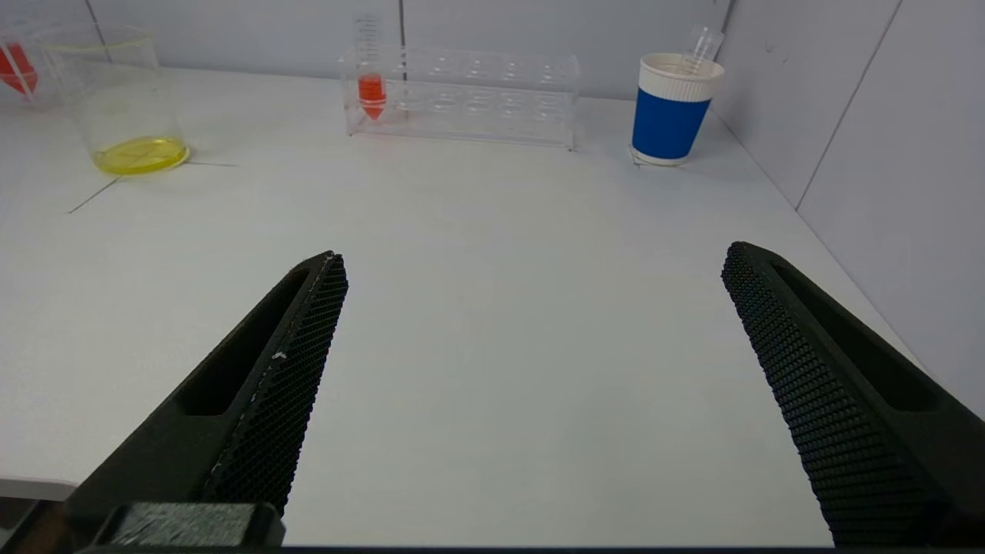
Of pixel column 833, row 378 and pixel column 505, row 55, pixel column 505, row 55 is lower.
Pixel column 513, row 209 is 0 centimetres above the table.
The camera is 21 centimetres above the table.
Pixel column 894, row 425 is 16 centimetres above the table.
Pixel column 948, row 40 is 15 centimetres above the table.
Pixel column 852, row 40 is 13 centimetres above the table.
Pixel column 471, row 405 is 0 centimetres above the table.
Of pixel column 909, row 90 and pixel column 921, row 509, pixel column 909, row 90 is lower.
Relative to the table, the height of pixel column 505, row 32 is 7 centimetres.
